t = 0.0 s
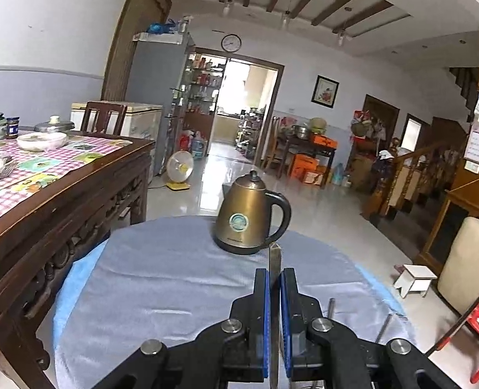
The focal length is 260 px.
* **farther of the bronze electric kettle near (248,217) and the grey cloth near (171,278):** bronze electric kettle
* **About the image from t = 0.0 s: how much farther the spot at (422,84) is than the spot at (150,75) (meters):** 1.60
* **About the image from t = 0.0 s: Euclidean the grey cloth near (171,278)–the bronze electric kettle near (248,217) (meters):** 0.27
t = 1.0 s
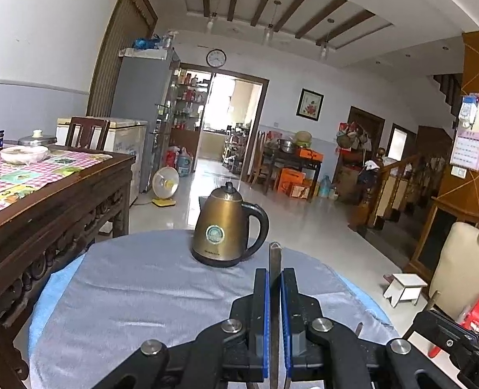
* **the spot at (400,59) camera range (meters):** 3.30
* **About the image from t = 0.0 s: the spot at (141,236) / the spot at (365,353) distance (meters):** 0.72
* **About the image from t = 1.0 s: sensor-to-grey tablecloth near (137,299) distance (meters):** 0.50
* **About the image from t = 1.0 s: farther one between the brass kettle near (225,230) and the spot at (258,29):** spot at (258,29)
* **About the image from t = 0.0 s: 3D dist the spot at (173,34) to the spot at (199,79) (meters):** 1.90
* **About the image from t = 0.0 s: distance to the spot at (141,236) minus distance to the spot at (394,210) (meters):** -2.27
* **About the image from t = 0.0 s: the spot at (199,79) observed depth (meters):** 4.43
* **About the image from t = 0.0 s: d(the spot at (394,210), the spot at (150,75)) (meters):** 3.57
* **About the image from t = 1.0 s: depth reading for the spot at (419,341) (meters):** 1.16
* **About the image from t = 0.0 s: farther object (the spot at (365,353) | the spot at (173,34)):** spot at (173,34)
